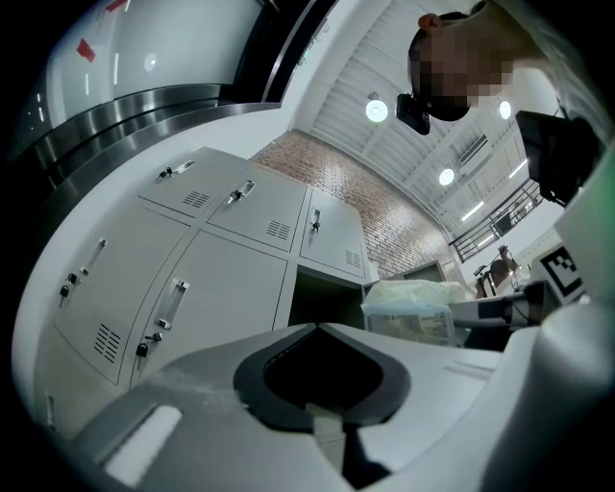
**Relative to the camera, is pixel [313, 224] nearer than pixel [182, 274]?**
no

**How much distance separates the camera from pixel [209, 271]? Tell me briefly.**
Around 0.9 feet.

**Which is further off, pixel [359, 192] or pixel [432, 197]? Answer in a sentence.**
Pixel [432, 197] is further away.

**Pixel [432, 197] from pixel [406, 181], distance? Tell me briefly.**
Approximately 3.5 feet.

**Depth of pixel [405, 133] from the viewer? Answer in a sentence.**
I'd estimate 8.1 feet.

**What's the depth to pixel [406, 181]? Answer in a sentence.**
It's 10.6 feet away.

